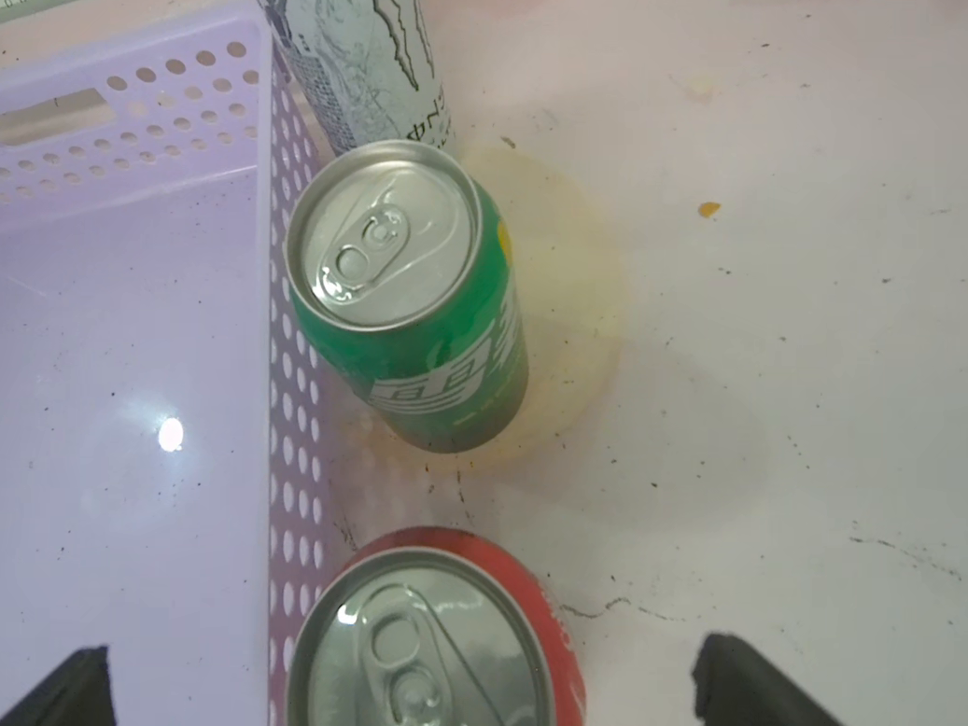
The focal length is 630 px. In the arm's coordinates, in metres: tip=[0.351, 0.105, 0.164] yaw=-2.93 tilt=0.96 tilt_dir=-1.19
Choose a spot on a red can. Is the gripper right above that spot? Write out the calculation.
Red can: at (424, 719)
Where the gripper would land: (443, 675)
Error right in the image ~ -0.004 m
Error up in the image ~ -0.007 m
Image right, in the arm's axes = (cos(yaw), sin(yaw)) = (cos(-2.93), sin(-2.93)) = (-0.978, -0.210)
Image up, in the arm's axes = (-sin(yaw), cos(yaw)) = (0.210, -0.978)
Move = error right * image right + error up * image up = -0.004 * (-0.978, -0.210) + (-0.007) * (0.210, -0.978) = (0.002, 0.008) m
Goal = tip + move = (0.351, 0.105) + (0.002, 0.008) = (0.353, 0.113) m
Length of the move = sqrt(0.002**2 + 0.008**2) = 0.008 m
Lined up (within 0.02 m)? 0.008 < 0.02, so yes
